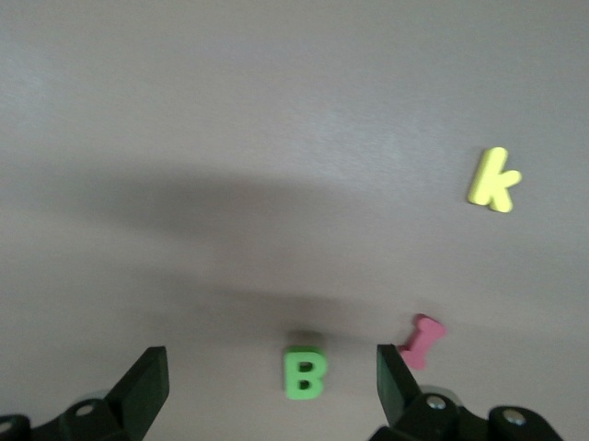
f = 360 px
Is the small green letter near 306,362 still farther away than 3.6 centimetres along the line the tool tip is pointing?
yes
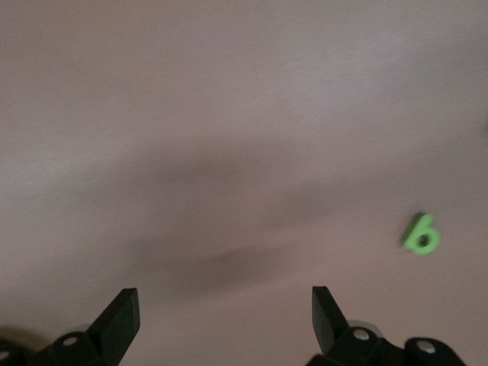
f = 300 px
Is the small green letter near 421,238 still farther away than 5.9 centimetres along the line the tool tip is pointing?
yes
